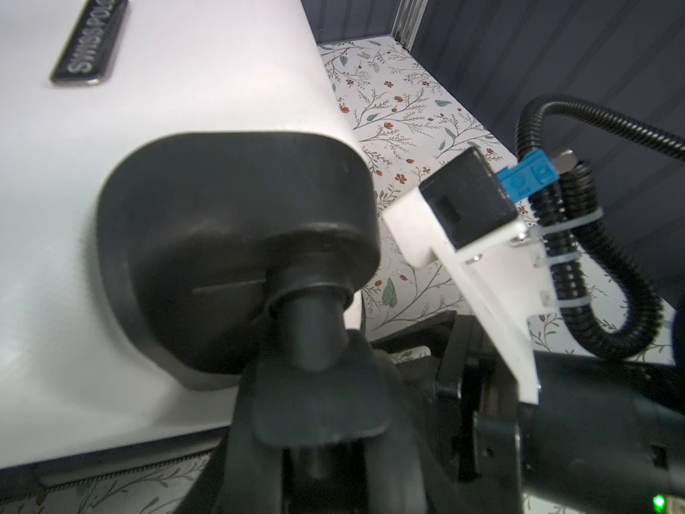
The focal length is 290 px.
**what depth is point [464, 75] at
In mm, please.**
Around 585mm

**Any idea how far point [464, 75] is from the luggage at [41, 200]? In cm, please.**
Around 68.3cm

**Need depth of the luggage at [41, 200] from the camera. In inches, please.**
Around 2.6in

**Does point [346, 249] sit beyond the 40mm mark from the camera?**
Yes

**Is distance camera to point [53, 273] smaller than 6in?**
Yes

